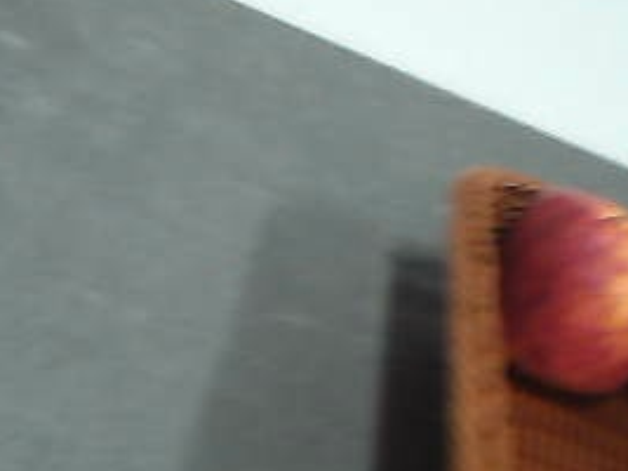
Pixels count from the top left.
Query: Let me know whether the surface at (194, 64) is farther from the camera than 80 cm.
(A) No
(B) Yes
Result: A
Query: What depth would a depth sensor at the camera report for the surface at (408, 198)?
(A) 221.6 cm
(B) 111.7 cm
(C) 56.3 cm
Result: C
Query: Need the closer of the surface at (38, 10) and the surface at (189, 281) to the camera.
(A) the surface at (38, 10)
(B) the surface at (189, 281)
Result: B
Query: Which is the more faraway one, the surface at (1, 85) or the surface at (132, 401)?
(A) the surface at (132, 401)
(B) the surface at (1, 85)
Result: B
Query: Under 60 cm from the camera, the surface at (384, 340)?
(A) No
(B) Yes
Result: B
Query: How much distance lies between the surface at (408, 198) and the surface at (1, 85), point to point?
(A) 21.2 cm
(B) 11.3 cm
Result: A
